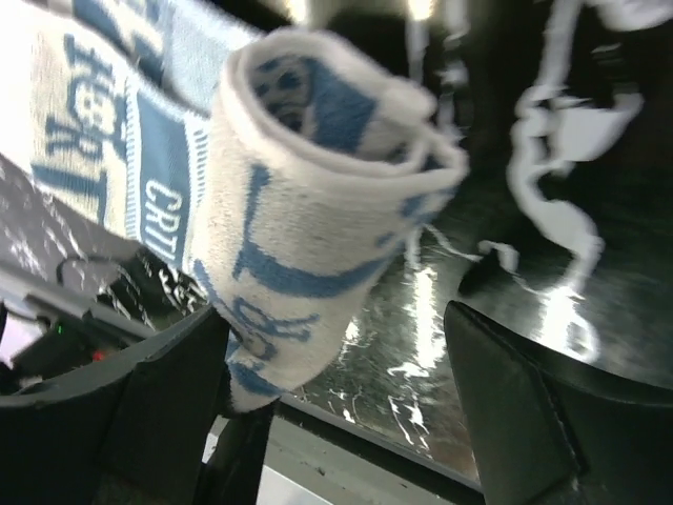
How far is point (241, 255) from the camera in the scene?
102 mm

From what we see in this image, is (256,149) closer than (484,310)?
Yes

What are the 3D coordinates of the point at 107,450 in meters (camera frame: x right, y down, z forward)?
(-0.041, 0.034, 0.072)

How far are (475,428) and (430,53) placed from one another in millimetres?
104

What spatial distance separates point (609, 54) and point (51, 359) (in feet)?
1.713

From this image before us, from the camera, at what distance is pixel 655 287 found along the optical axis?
0.113m

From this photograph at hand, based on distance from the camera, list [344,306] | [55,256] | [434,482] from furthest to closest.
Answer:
[55,256] → [434,482] → [344,306]

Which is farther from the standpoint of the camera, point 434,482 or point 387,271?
point 434,482

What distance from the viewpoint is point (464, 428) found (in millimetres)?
203

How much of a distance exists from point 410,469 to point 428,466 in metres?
0.015

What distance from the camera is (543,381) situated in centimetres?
7.9

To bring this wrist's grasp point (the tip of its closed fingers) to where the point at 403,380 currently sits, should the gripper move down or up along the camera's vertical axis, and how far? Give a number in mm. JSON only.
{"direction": "down", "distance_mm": 42}

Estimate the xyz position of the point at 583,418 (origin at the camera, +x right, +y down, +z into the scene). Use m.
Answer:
(0.039, 0.026, 0.065)

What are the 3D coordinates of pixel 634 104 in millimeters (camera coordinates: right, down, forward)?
(66, -34, 91)

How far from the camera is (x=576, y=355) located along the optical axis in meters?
0.141

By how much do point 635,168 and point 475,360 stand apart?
0.063 metres

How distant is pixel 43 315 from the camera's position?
0.482 meters

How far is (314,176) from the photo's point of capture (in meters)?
0.079

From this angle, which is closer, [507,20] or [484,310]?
[507,20]

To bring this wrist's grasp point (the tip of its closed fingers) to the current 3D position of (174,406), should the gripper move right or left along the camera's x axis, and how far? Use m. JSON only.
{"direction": "left", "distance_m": 0.039}

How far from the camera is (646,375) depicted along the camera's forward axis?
0.131 m

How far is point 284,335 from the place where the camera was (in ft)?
0.393

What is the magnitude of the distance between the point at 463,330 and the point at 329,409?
164 mm

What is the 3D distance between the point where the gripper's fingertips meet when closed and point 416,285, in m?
0.034

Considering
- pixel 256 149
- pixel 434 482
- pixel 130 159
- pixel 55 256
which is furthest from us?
pixel 55 256

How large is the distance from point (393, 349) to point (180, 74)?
14.3 centimetres

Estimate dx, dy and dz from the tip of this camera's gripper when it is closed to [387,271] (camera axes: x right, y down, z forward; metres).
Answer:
(0.020, -0.013, 0.015)
